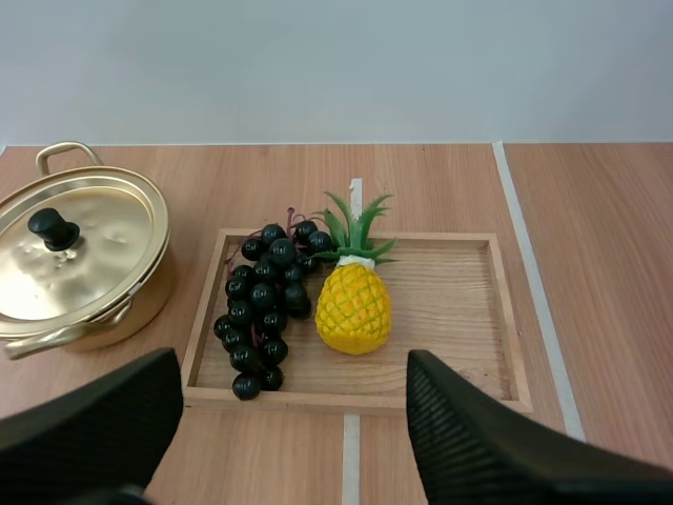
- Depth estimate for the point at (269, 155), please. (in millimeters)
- 484mm
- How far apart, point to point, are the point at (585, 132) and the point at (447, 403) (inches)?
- 19.1in
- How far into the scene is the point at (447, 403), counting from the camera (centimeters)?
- 8.4cm
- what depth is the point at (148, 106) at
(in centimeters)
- 45.8cm
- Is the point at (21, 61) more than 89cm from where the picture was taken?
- No
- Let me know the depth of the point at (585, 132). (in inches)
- 18.0in
